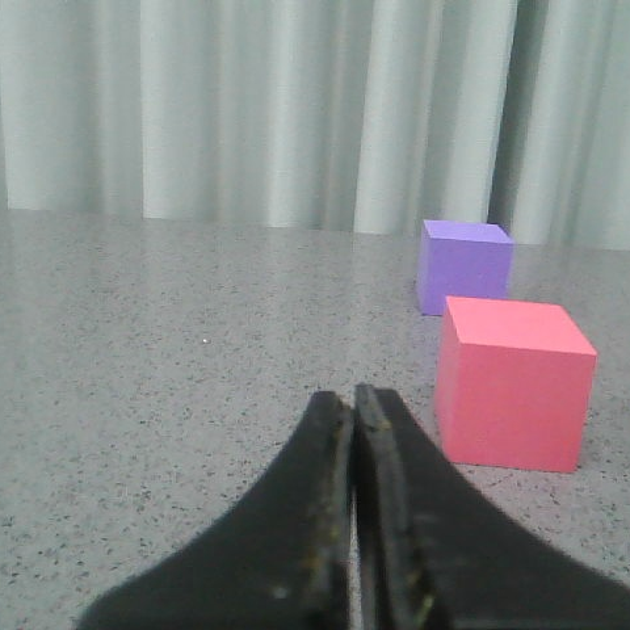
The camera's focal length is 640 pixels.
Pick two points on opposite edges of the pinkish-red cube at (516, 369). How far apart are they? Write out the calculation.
Real span ≈ 8.4 cm
Edge pixels: (507, 466), (523, 300)
Span in the image = √((523 - 507)² + (466 - 300)²) = 167 px
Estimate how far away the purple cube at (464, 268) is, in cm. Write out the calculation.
Real span ≈ 6.7 cm
Edge pixels: (419, 268), (511, 268)
Span in the image = 511 - 419 = 92 px
Depth = focal length × real span / span in the image = 640 × 6.7 / 92 = 46.6 cm
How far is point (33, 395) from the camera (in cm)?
33.0
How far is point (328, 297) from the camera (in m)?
0.51
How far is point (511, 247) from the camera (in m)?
0.47
